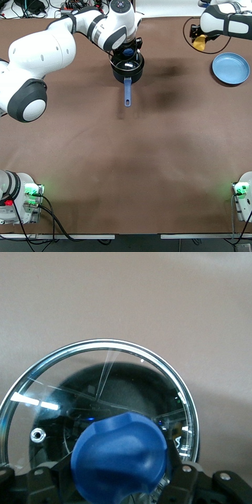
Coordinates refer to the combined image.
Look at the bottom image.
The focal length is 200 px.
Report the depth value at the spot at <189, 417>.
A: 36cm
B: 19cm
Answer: B: 19cm
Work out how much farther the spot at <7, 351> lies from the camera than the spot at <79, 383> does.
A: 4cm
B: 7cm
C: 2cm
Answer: B: 7cm
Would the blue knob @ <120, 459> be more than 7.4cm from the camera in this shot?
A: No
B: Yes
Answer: B: Yes
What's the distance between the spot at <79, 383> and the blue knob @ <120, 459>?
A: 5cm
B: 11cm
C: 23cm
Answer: B: 11cm
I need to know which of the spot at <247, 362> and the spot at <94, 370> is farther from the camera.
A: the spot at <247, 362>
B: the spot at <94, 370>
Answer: A: the spot at <247, 362>
